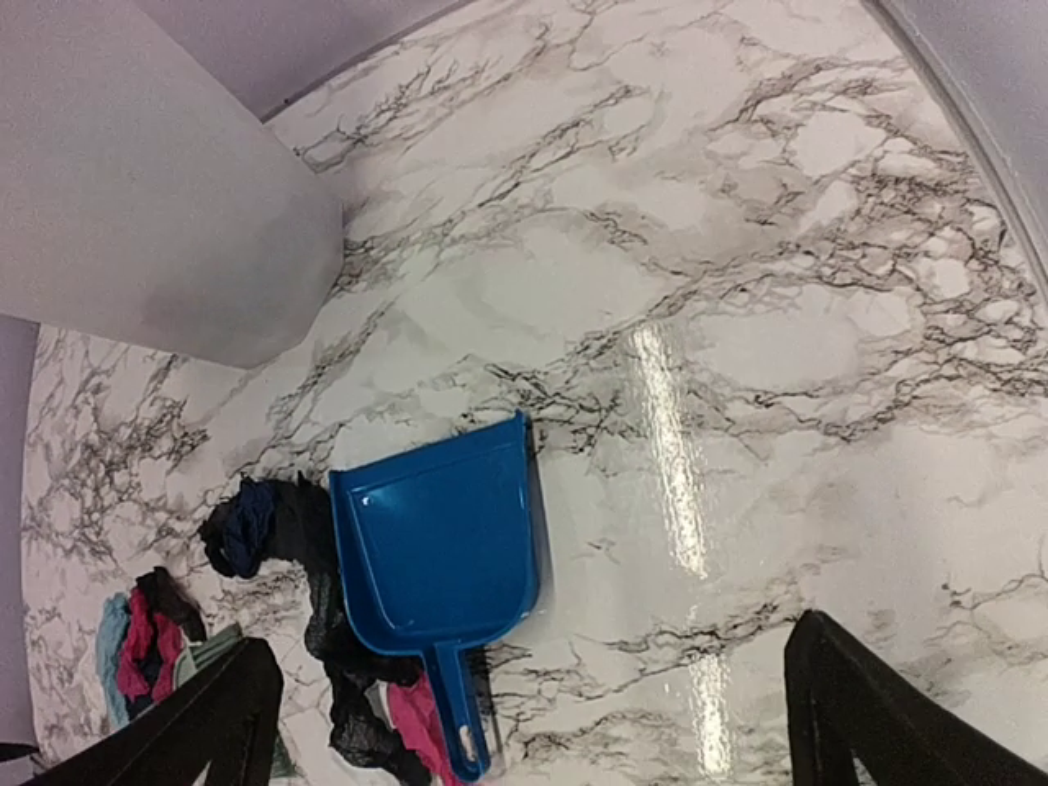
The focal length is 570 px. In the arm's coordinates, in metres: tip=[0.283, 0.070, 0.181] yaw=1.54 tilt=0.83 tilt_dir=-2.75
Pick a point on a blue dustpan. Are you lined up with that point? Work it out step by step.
Blue dustpan: at (434, 516)
Going straight down, the gripper lands at: (668, 593)
Gap right in the image ≈ -0.125 m
Gap up in the image ≈ 0.042 m
Image right, in the arm's axes = (cos(yaw), sin(yaw)) = (cos(1.54), sin(1.54)) = (0.031, 1.000)
Image up, in the arm's axes = (-sin(yaw), cos(yaw)) = (-1.000, 0.031)
Move = gap right × image right + gap up × image up = -0.125 × (0.031, 1.000) + 0.042 × (-1.000, 0.031) = (-0.046, -0.124) m
Goal = tip + move = (0.283, 0.070) + (-0.046, -0.124) = (0.237, -0.054) m
Length of the move = √((-0.046)² + (-0.124)²) = 0.132 m
Lined up (within 0.02 m)? 0.132 ≥ 0.02, so no
